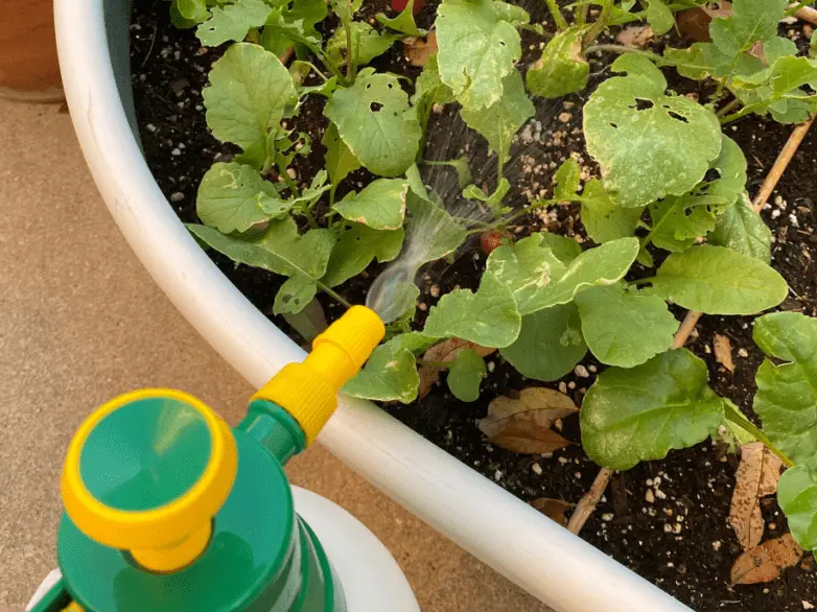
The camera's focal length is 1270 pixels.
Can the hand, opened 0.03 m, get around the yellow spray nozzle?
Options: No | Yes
Yes

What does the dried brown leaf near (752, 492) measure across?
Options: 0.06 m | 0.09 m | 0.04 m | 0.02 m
0.02 m

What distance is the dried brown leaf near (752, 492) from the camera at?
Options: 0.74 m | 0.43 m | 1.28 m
0.74 m

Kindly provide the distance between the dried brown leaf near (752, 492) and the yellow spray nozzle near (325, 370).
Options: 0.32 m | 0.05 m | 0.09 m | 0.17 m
0.32 m

